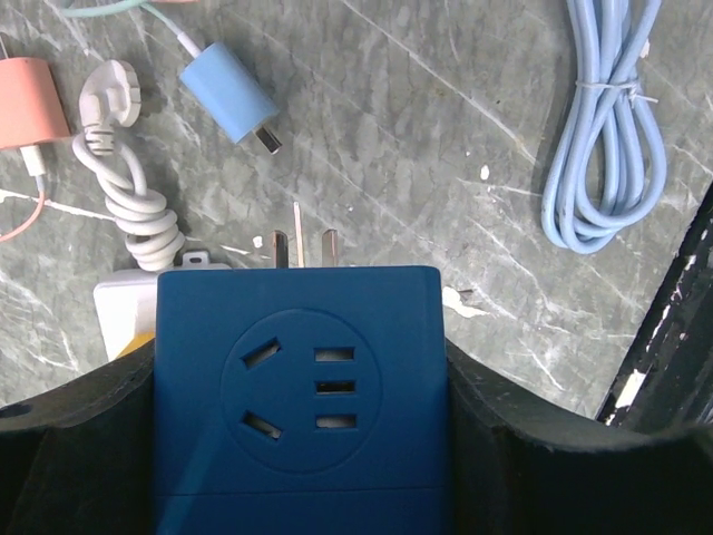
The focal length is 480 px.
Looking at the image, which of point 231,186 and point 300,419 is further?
point 231,186

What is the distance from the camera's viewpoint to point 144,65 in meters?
0.26

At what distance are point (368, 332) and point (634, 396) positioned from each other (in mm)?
319

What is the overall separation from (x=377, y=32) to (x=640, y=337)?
0.26 meters

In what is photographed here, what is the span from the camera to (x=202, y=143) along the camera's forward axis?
27.7cm

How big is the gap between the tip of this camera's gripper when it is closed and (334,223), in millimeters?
153

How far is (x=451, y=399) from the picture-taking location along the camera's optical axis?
9.6 cm

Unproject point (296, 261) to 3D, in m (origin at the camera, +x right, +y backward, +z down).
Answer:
(-0.037, -0.297, -0.004)

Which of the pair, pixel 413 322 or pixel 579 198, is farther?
pixel 579 198

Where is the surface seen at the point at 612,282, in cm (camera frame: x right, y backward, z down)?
(16.3, -31.4, 1.0)

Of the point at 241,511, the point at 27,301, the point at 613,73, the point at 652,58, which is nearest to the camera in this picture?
the point at 241,511

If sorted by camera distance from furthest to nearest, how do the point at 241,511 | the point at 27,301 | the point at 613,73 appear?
1. the point at 27,301
2. the point at 613,73
3. the point at 241,511

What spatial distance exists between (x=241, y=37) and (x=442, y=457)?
24.9cm

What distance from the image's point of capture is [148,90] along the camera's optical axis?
0.877 feet

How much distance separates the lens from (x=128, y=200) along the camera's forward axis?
0.25m

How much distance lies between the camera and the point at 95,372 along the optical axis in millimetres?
94

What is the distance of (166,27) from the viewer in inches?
10.18

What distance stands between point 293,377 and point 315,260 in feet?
0.69

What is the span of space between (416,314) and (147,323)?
0.23 metres

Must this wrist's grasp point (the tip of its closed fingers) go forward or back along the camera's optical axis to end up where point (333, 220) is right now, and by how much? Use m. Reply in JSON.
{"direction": "forward", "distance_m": 0.145}

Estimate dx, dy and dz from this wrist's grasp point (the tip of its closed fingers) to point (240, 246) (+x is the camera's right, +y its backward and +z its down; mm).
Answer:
(-59, -148, -31)

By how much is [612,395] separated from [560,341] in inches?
2.30

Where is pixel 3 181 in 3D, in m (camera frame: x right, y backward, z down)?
(-0.213, -0.278, -0.052)

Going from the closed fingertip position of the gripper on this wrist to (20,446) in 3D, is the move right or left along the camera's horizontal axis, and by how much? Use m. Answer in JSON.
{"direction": "left", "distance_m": 0.025}

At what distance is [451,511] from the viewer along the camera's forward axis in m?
0.09

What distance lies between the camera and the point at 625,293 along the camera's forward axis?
31.6cm

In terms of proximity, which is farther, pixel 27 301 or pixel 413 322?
pixel 27 301
